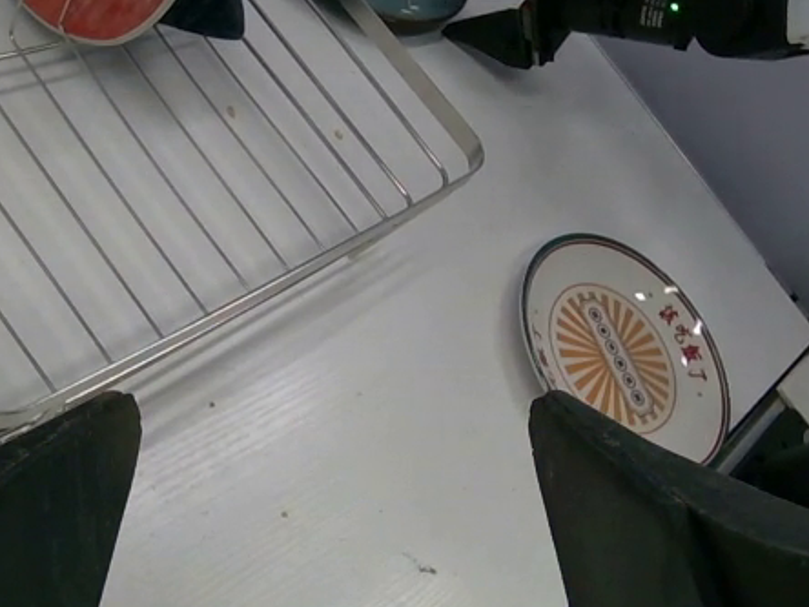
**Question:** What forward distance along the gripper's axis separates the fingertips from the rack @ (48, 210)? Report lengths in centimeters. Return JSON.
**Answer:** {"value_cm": 20.8}

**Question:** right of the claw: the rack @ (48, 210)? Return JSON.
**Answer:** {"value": false}

